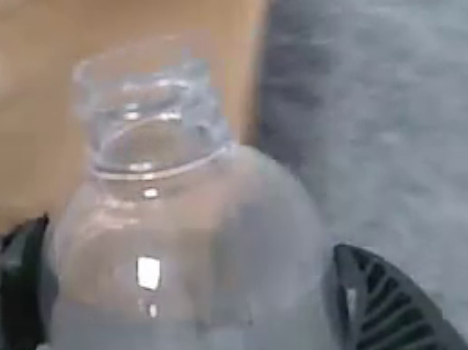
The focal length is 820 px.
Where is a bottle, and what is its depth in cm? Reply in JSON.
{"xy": [187, 254], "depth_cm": 11.7}
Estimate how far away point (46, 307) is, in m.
0.119
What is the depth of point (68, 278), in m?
0.119
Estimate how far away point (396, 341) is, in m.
0.097
